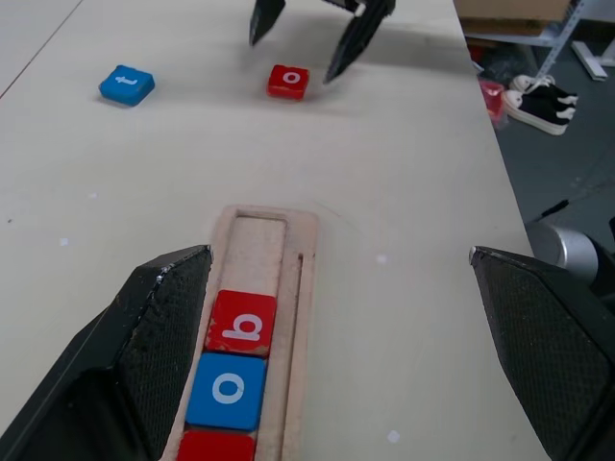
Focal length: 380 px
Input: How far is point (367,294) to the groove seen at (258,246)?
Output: Approx. 6.8 cm
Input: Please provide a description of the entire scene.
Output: A pale tabletop holds a wooden tray containing red and blue lettered blocks, while another blue block and another red block lie farther away on the table. Dark gripper fingers appear at the lower left and right edges, and a second pair of dark fingers is positioned near the distant red block. To the right of the table, a black and white shoe and other items are visible on or near a dark floor.
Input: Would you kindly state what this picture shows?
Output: The picture shows a robotic gripper's view of a table with red and blue lettered blocks, some of which are set in a wooden tray.
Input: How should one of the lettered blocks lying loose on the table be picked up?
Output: Grip it gently by opposite sides.
